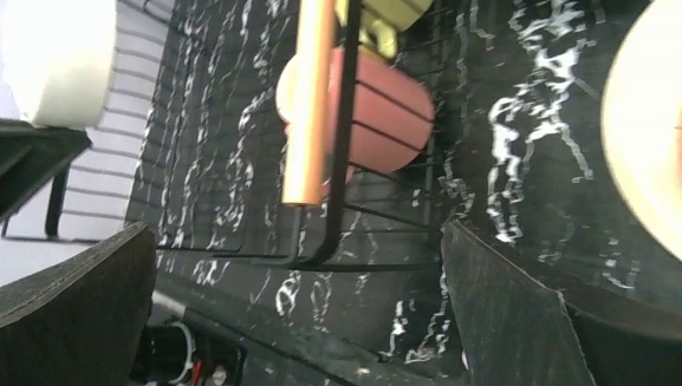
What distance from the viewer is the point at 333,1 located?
262mm

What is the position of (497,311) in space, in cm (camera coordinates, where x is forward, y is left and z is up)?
(11.2, -3.3, -2.5)

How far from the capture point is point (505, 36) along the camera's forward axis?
0.408 m

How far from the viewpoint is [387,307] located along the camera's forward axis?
1.426 feet

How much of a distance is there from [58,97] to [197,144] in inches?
15.05

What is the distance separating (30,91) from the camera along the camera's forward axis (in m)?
0.287

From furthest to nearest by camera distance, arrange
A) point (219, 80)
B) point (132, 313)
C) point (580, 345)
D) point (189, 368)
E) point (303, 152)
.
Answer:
point (219, 80) > point (189, 368) > point (303, 152) > point (132, 313) > point (580, 345)

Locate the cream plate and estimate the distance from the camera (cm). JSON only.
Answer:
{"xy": [647, 116], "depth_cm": 30.3}

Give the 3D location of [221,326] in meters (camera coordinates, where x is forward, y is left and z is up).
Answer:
(0.573, 0.134, -0.149)

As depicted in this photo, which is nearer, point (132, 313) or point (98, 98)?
point (132, 313)

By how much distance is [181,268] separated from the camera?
2.104 ft

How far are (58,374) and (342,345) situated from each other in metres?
0.394

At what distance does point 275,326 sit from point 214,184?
20.2 cm

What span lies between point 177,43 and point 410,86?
1.632 ft

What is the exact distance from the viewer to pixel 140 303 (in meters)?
0.132

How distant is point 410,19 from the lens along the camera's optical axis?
430mm

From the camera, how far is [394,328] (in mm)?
427

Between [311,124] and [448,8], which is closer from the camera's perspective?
[311,124]
